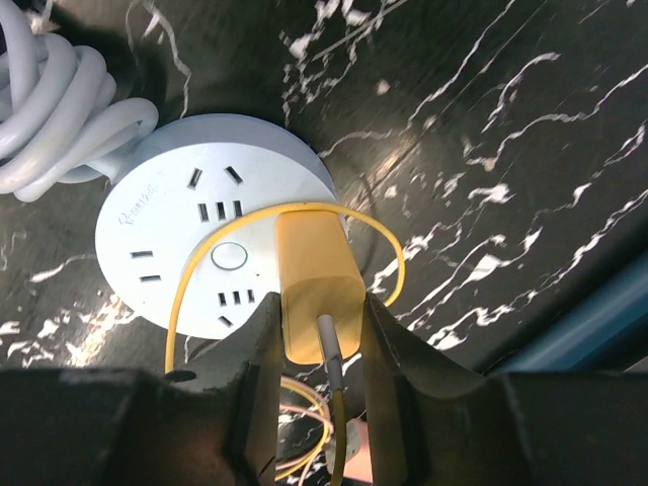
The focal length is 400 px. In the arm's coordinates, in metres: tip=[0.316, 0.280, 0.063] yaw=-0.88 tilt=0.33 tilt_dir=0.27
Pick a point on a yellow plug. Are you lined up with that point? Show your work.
Yellow plug: at (320, 278)
Where the gripper would land: (323, 298)
Gap right in the picture ≈ -0.002 m
Gap up in the picture ≈ 0.024 m
Picture right, in the arm's axes = (cos(yaw), sin(yaw)) = (cos(-0.88), sin(-0.88)) = (0.637, -0.771)
Picture up, in the arm's axes = (-sin(yaw), cos(yaw)) = (0.771, 0.637)
Move = gap right × picture right + gap up × picture up = -0.002 × (0.637, -0.771) + 0.024 × (0.771, 0.637) = (0.017, 0.017) m
Goal = tip + move = (0.316, 0.280) + (0.017, 0.017) = (0.333, 0.297) m
Length of the move = √(0.017² + 0.017²) = 0.024 m
Lined up (within 0.02 m)? 0.024 ≥ 0.02, so no
